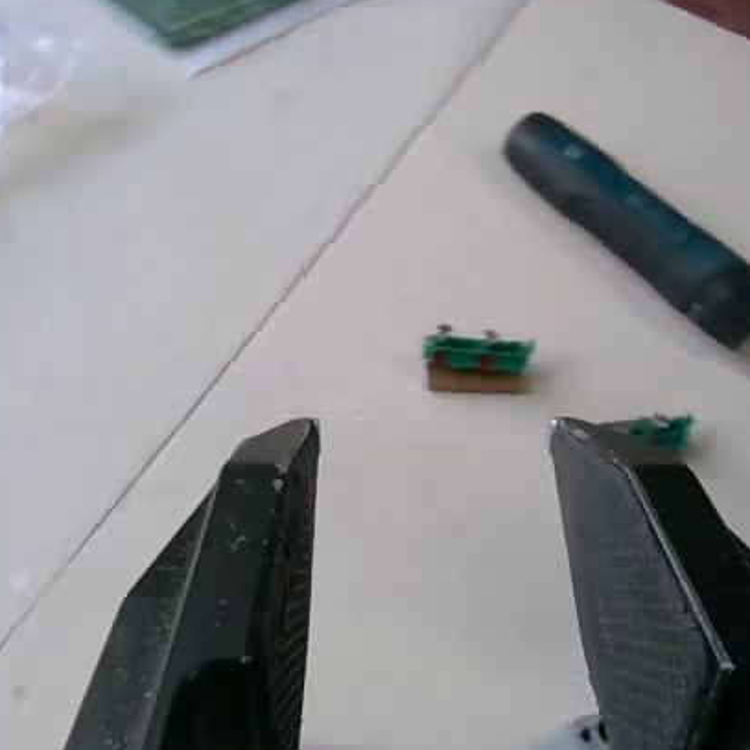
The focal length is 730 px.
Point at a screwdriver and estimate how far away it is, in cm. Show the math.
Position in the image: (714, 288)
Opposite edges: (671, 303), (720, 241)
Size in pixels = √((720 − 671)² + (303 − 241)²) = 79 px
True size ≈ 3.7 cm
Distance = focal length × true size / size in pixels = 730 × 3.7 / 79 = 34.2 cm
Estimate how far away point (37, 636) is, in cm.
24.0
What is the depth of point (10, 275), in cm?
31.5
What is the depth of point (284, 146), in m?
0.387
